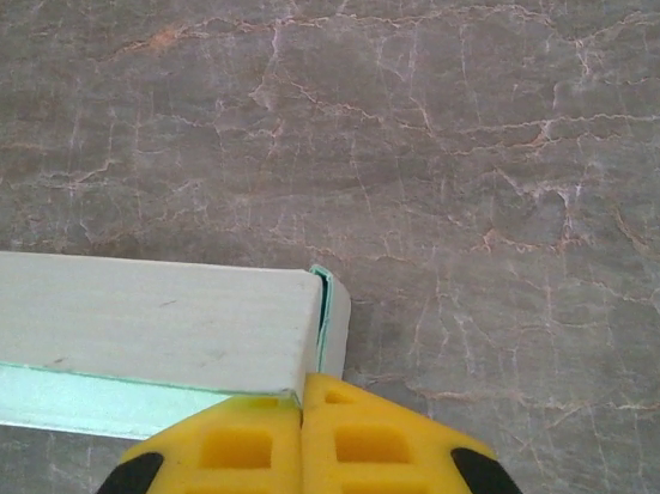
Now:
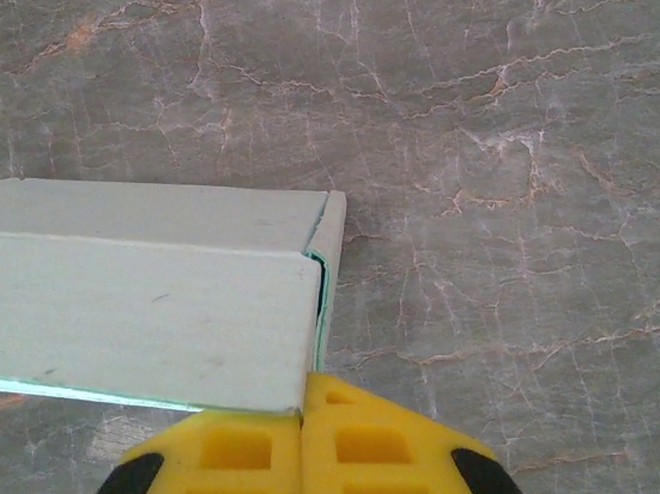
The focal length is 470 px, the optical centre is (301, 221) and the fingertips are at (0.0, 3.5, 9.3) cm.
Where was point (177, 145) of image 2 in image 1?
[228, 144]
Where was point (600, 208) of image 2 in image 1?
[633, 270]
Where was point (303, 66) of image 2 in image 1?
[358, 93]
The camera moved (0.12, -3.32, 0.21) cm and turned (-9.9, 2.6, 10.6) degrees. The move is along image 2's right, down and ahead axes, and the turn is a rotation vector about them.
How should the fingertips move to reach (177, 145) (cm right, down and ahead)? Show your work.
Match in image 1: (228, 144)
Lens distortion: small
Corrected for the turn = (228, 144) rotated by (9.9, -2.6, -10.6) degrees = (181, 75)
Disparity in y = 75 - 145 = -70 px
Pixels from centre = 75 - 221 = -146 px
Depth = (focal length × move down - pixels from centre × move ahead) / disparity = (470 × (-3.32) - (-146) × 0.21) / (-70) = (-1560.4 - (-30.66)) / (-70) = -1529.74 / (-70) = 21.9 cm
Right of the camera = (x - centre x) × depth / focal length = (177 - 301) × 21.9 / 470 = -5.8 cm
Down from the camera = (y - centre y) × depth / focal length = (145 - 221) × 21.9 / 470 = -3.5 cm
From the fingertips = (right, down, depth) - fingertips = (-5.8, -3.5, 21.9) - (0.0, 3.5, 9.3) = (-5.8, -7.0, 12.6) cm
Between the fingers? no
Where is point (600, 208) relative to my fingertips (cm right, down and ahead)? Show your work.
Match in image 1: (633, 270)
Lens distortion: small
Corrected for the turn = (633, 270) rotated by (9.9, -2.6, -10.6) degrees = (600, 130)
Disparity in y = 130 - 208 = -78 px
Pixels from centre = 130 - 221 = -91 px
Depth = (focal length × move down - pixels from centre × move ahead) / disparity = (470 × (-3.32) - (-91) × 0.21) / (-78) = (-1560.4 - (-19.11)) / (-78) = -1541.29 / (-78) = 19.8 cm
Right of the camera ≈ 12.8 cm
Down from the camera ≈ -0.5 cm
From the fingertips = (right, down, depth) - fingertips = (12.8, -0.5, 19.8) - (0.0, 3.5, 9.3) = (12.8, -4.0, 10.5) cm
Between the fingers? no
